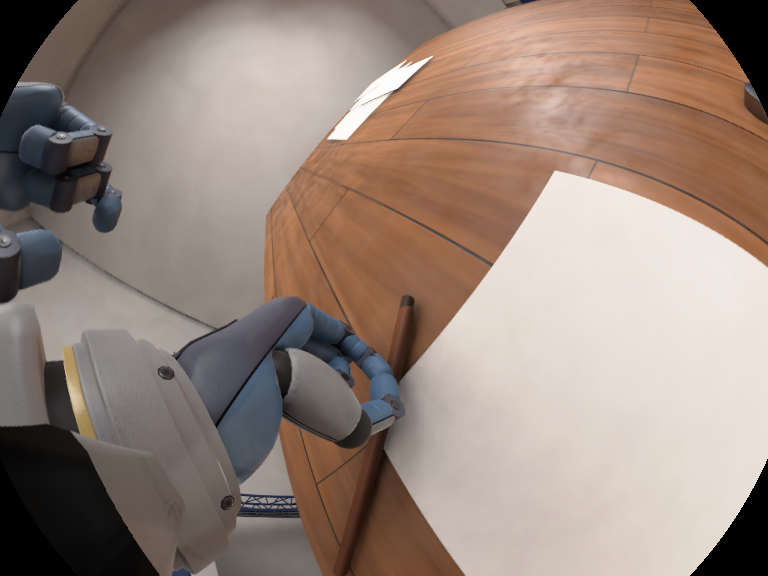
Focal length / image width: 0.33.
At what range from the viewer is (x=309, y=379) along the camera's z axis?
7.4cm

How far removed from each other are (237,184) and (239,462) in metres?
1.552

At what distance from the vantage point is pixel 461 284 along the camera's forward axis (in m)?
0.161

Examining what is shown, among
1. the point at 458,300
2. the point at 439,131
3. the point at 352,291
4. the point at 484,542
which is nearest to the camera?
the point at 484,542

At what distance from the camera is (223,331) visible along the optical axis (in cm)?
7.0

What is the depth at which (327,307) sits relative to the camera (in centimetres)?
26.9

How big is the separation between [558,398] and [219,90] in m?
1.693

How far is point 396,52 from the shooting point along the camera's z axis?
1125 mm

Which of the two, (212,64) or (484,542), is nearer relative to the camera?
(484,542)

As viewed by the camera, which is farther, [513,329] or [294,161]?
[294,161]

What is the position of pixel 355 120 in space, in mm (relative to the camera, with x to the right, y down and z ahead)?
(-86, -507, 648)

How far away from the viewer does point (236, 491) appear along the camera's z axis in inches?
1.48

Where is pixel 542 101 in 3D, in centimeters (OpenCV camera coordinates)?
(15.8, -18.5, 16.8)

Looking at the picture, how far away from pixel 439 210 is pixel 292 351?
175 mm

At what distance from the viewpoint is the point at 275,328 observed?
0.084 m

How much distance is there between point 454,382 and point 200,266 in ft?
5.595

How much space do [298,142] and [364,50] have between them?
0.736 m

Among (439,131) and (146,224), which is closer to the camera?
(439,131)

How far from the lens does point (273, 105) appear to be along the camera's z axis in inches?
41.85

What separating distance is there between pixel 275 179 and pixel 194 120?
0.640 m

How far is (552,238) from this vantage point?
0.402ft

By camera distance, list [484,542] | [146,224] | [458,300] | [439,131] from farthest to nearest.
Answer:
[146,224], [439,131], [458,300], [484,542]

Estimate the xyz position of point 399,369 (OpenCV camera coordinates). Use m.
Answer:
(0.010, 0.051, 0.154)
